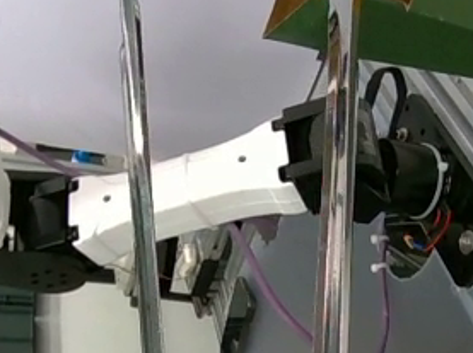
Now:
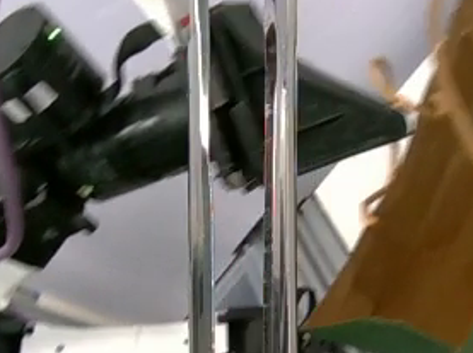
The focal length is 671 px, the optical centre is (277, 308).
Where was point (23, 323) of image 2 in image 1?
[67, 180]
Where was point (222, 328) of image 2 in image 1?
[280, 136]
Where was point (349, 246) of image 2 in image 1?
hidden
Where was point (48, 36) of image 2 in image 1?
moved
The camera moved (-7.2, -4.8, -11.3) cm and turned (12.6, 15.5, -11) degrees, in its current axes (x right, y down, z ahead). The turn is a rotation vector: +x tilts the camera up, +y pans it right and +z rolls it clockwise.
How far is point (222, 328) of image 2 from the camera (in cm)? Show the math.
In image 1: (280, 136)
Lens distortion: small
Without the rotation = (280, 136) rotated by (-12.6, -15.5, 11) degrees = (117, 270)
Shift in x = 117 - 222 = -105 px
Pixels from centre = 117 - 277 = -160 px
Depth = (focal length * move right - pixels from centre * move ahead) / shift = (671 * (-7.2) - (-160) * (-11.3)) / (-105) = (-4831.2 - 1808) / (-105) = -6639.2 / (-105) = 63.2 cm
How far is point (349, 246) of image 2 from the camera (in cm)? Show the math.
In image 1: hidden, so can't triangulate
Depth ~ 78.8 cm
